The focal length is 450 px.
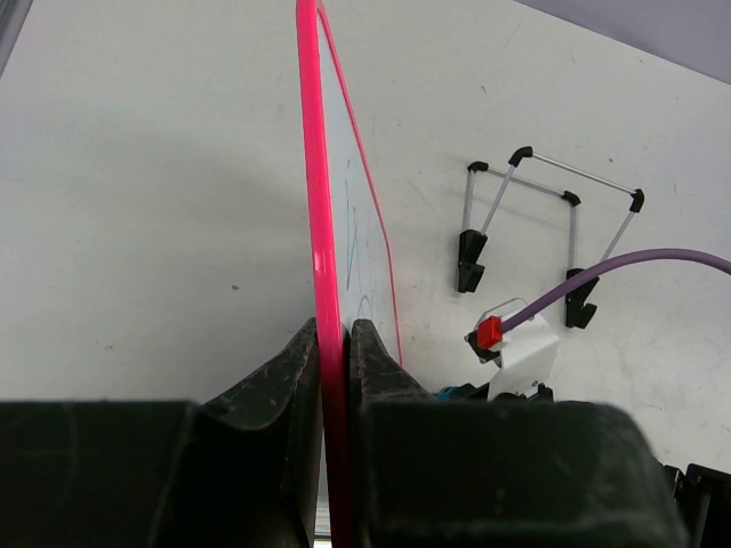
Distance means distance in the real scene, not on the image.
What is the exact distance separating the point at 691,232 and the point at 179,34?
0.707m

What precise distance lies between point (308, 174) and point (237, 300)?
32.8cm

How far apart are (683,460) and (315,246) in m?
0.612

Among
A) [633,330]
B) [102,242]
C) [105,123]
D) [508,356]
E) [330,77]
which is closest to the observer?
[330,77]

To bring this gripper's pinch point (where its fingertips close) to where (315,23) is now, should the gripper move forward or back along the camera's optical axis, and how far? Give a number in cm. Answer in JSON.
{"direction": "back", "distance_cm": 2.0}

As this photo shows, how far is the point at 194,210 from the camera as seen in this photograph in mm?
440

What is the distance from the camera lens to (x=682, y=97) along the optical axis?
69.4 centimetres

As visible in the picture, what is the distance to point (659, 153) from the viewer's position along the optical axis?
64.6 centimetres

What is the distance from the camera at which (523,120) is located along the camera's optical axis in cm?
58.9

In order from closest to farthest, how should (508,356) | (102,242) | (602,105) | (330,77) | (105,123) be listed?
(330,77) → (508,356) → (102,242) → (105,123) → (602,105)

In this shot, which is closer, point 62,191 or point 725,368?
point 62,191

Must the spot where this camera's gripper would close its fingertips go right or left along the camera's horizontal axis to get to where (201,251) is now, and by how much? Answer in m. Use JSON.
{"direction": "left", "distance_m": 0.145}

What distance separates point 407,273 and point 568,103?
36.3 cm

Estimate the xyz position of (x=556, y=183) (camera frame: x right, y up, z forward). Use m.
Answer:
(0.258, 0.123, 0.577)

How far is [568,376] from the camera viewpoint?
0.511 metres

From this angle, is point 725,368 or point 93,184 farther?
point 725,368

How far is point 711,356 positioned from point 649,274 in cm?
13.2

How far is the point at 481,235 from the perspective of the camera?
0.478 m

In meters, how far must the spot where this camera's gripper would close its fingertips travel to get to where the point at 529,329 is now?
0.218

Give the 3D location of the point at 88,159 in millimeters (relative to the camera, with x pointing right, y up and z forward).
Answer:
(-257, 114, 425)

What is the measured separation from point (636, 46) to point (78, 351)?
0.857 metres

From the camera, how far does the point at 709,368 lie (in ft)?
1.875

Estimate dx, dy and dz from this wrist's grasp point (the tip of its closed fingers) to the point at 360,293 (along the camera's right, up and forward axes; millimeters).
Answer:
(7, 11, 17)

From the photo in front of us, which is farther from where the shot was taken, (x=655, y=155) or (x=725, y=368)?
(x=655, y=155)

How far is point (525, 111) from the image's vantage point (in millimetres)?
594

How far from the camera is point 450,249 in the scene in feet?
1.670

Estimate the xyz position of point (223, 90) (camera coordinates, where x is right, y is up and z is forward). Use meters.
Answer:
(-0.144, 0.202, 0.479)
